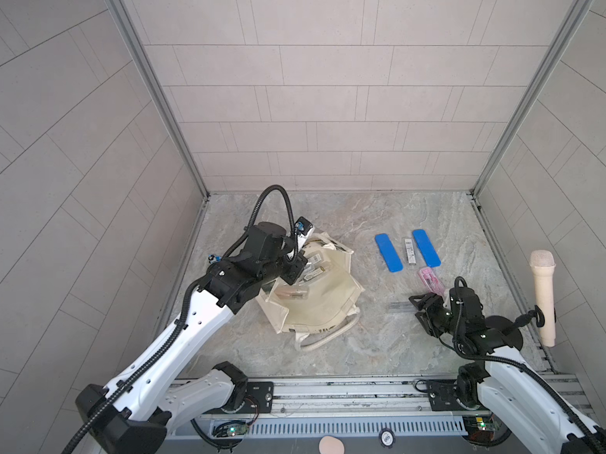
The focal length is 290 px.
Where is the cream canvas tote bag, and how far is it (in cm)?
(321, 307), 83.2 cm
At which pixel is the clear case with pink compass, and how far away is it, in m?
(283, 292), 0.882 m
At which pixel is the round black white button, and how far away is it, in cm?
(386, 436), 68.0 cm
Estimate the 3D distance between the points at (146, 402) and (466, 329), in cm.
61.6
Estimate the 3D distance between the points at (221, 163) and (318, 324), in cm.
73.7
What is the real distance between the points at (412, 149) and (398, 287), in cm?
52.2
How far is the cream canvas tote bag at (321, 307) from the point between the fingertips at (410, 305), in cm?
26.5
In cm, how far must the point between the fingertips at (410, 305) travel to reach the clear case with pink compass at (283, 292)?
38.4
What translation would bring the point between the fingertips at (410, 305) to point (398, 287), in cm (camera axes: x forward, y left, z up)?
8.8, 1.3, 3.2
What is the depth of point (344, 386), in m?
0.762
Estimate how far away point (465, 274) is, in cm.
96.9
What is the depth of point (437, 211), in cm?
114.8
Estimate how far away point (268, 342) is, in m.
0.823
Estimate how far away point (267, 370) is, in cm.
78.0
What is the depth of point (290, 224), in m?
0.592
